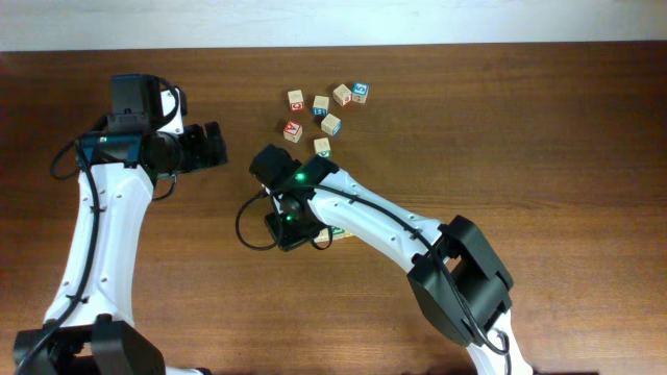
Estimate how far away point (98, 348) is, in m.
0.40
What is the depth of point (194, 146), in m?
0.70
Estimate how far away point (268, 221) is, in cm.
78.1
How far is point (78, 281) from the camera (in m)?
0.43
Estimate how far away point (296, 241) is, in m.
0.78
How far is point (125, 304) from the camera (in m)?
0.45
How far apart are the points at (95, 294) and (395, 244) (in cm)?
30.0
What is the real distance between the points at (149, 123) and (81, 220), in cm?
15.9
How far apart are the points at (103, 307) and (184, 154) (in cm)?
30.8
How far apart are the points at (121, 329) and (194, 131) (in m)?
0.36
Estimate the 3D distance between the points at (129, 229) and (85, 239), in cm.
4.2
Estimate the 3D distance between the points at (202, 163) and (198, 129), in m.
0.05
